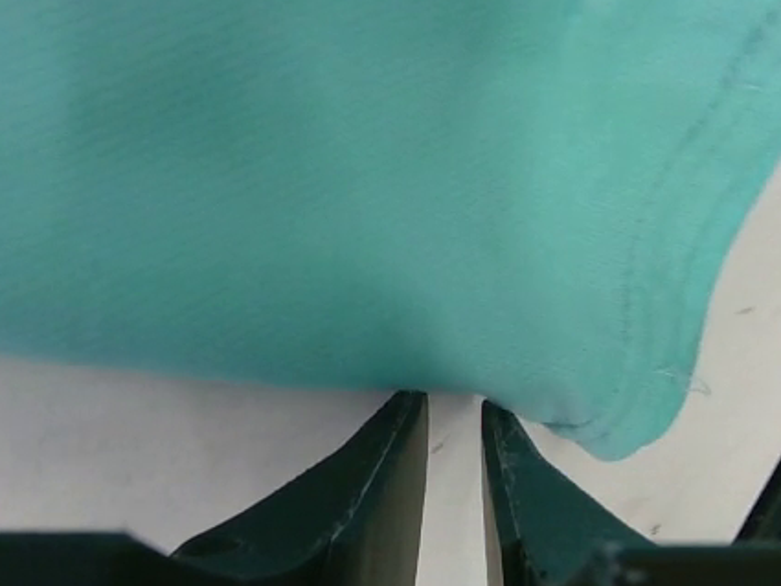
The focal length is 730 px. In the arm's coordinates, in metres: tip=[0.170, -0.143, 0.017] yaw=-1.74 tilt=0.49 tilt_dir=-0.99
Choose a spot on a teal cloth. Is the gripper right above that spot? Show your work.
Teal cloth: at (302, 133)
Spot straight below the gripper: (442, 396)
Offset right in the picture ≈ -0.022 m
Offset up in the picture ≈ 0.059 m
Picture right, in the arm's axes = (cos(yaw), sin(yaw)) = (cos(-1.74), sin(-1.74)) = (-0.168, -0.986)
Picture up, in the arm's axes = (-sin(yaw), cos(yaw)) = (0.986, -0.168)
Move = offset right · picture right + offset up · picture up = -0.022 · (-0.168, -0.986) + 0.059 · (0.986, -0.168) = (0.062, 0.012) m
Target = tip + move = (0.170, -0.143) + (0.062, 0.012) = (0.232, -0.131) m
Distance to move = √(0.062² + 0.012²) = 0.063 m
Lined up (within 0.02 m)? 0.063 ≥ 0.02, so no
